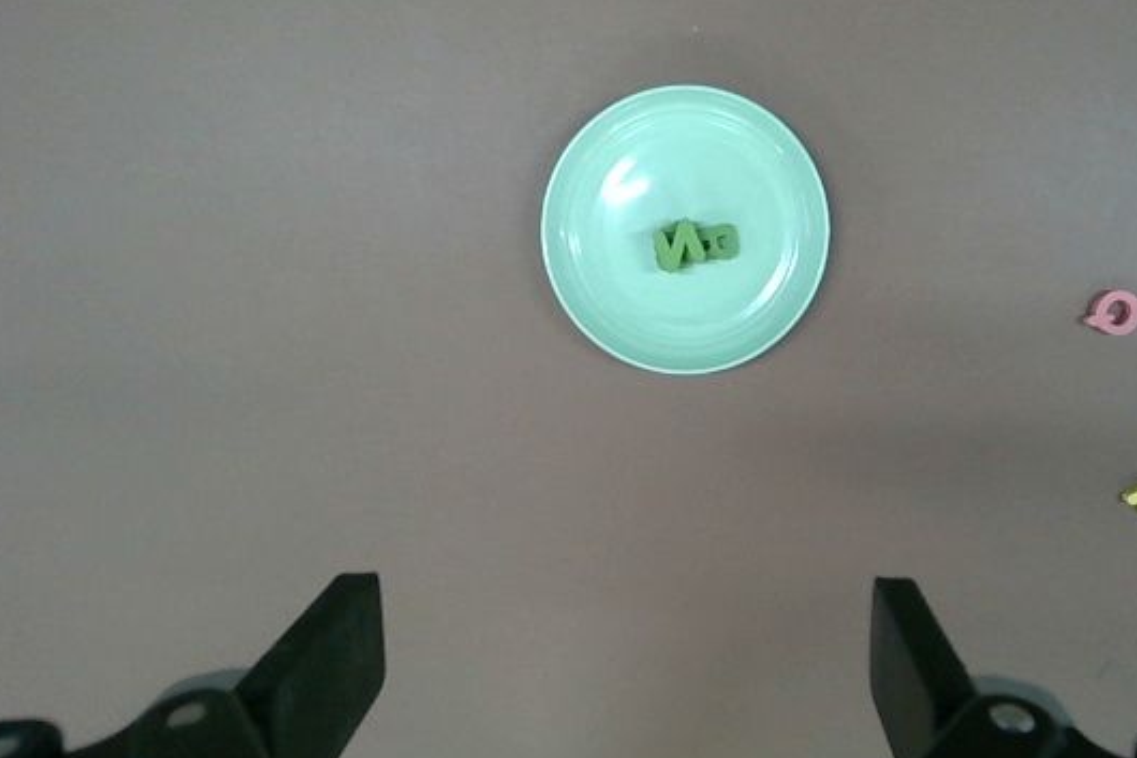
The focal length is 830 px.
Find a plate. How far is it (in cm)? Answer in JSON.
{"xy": [678, 155], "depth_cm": 59.4}
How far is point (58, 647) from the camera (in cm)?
64.9
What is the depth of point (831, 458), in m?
0.62
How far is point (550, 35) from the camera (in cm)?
59.1
